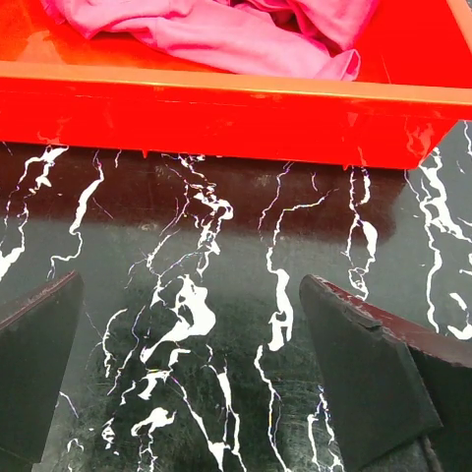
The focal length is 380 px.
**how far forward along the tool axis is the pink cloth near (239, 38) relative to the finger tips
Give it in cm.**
26.8 cm

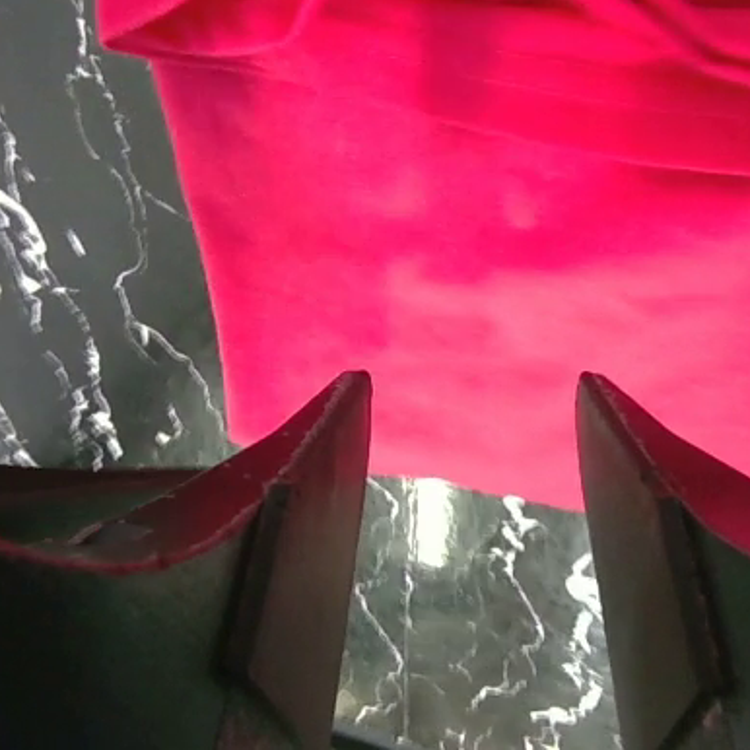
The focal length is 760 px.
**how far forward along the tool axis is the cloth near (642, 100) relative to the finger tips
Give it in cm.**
6.3 cm

